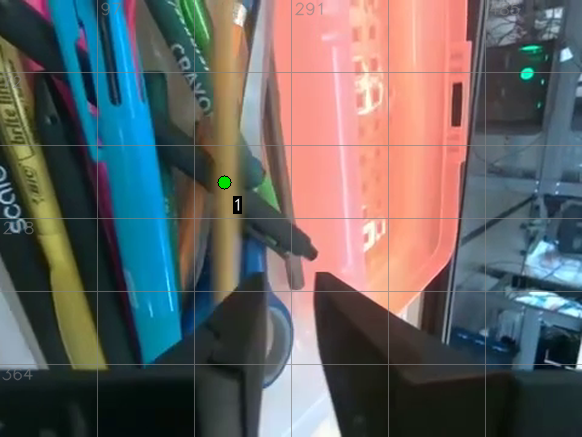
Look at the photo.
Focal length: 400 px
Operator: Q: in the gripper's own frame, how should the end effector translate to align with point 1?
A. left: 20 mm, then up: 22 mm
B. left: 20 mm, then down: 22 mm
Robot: A. left: 20 mm, then up: 22 mm
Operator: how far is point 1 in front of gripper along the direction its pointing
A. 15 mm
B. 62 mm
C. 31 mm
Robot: C. 31 mm
